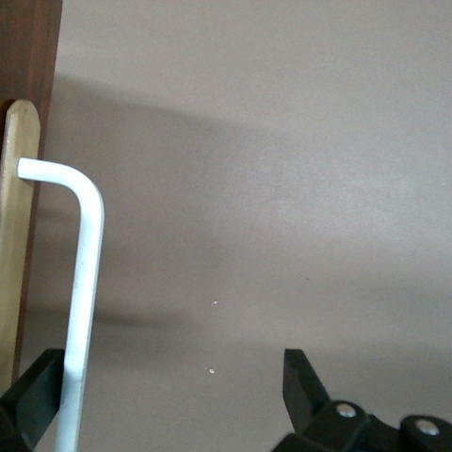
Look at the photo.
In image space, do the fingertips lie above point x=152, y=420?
Yes.

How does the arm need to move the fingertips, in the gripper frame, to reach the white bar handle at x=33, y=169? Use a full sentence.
To land the fingertips on the white bar handle at x=33, y=169, translate the gripper 49 mm left, 86 mm up and 27 mm back.

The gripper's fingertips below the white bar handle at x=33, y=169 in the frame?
Yes.

